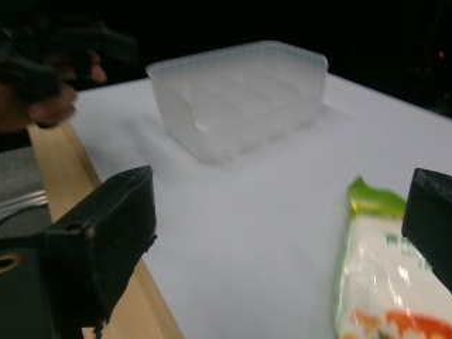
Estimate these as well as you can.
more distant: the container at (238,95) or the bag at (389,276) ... container
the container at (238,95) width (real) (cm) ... 24.6
